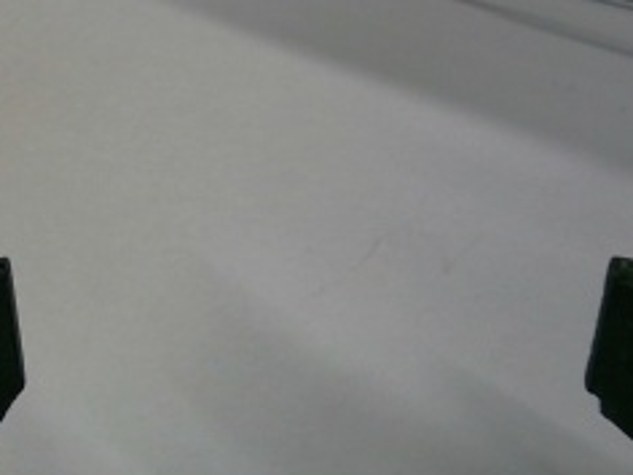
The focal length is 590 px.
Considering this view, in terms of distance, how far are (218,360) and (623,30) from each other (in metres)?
0.165

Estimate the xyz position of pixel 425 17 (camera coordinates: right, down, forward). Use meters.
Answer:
(0.038, -0.078, 0.212)

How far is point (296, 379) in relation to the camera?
134mm

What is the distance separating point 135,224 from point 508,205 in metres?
0.103

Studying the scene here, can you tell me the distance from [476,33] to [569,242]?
88mm

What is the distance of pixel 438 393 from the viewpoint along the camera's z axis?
0.130 m

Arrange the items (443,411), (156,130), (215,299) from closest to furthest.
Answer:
(443,411), (215,299), (156,130)

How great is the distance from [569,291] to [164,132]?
0.127 m

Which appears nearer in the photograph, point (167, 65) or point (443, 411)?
point (443, 411)

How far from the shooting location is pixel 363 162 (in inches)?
6.79

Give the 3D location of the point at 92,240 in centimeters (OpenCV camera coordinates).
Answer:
(-6.5, 0.1, 16.3)

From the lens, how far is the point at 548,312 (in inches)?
5.52

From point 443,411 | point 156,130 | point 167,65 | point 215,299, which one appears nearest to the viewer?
point 443,411

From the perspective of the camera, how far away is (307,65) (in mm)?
202

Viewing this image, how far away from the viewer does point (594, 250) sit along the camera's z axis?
149 millimetres

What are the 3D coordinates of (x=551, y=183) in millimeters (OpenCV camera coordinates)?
(62, -14, 163)

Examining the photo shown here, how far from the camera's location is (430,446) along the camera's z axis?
0.404 ft

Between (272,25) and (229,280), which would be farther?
(272,25)

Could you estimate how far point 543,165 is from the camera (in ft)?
0.547

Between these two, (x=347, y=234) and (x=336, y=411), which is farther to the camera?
(x=347, y=234)

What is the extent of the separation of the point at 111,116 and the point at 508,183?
0.130m

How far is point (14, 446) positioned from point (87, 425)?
0.057 feet

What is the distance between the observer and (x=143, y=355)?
14.0cm
